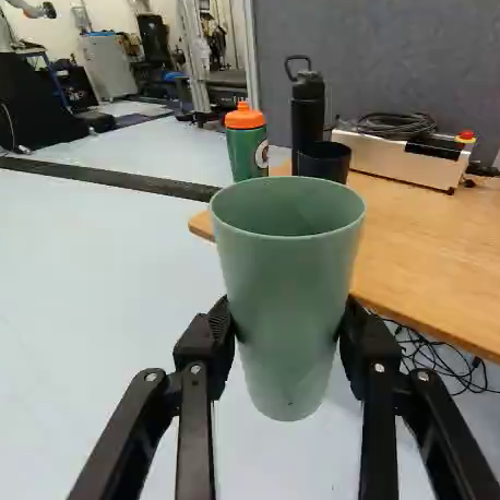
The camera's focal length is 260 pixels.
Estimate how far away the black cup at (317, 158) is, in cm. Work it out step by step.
Physical size ≈ 8.7 cm
Edges: (294, 154), (349, 165)
Apparent size = √((349 − 294)² + (165 − 154)²) = 56 px
Distance = focal length × physical size / apparent size = 260 × 8.7 / 56 = 40.4 cm
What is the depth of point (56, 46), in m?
4.350
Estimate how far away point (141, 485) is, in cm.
9.7
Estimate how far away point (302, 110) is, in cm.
53.5
